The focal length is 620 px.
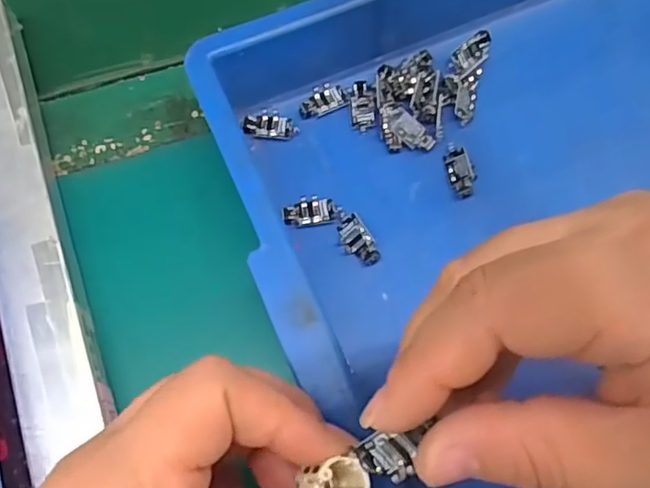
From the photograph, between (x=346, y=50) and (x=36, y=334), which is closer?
(x=36, y=334)

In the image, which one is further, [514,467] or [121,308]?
[121,308]

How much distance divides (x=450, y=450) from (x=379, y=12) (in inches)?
8.21

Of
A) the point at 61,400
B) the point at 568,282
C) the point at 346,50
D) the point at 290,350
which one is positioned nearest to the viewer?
the point at 568,282

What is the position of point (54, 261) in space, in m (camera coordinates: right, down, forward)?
(-0.112, 0.007, 0.256)

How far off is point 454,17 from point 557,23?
0.055 metres

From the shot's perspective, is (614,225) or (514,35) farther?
(514,35)

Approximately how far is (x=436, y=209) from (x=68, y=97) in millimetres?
193

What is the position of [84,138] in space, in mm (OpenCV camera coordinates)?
(-118, -52, 303)

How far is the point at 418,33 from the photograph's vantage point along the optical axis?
11.90 inches

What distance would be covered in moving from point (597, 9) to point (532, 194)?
117mm

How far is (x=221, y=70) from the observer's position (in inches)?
10.43

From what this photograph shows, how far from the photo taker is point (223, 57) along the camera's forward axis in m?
0.263

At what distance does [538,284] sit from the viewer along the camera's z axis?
0.422ft

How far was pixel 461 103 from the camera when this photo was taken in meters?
0.296

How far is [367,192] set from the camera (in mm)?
286

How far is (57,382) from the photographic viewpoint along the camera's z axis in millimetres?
238

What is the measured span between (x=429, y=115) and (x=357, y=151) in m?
0.038

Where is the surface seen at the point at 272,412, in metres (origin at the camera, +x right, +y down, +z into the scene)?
(-0.013, 0.042, 0.153)

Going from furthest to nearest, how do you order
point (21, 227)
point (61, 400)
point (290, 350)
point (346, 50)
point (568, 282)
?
point (346, 50), point (21, 227), point (61, 400), point (290, 350), point (568, 282)

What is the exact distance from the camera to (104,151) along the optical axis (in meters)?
0.301

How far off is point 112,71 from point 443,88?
0.552 ft

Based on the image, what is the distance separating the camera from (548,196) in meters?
0.274
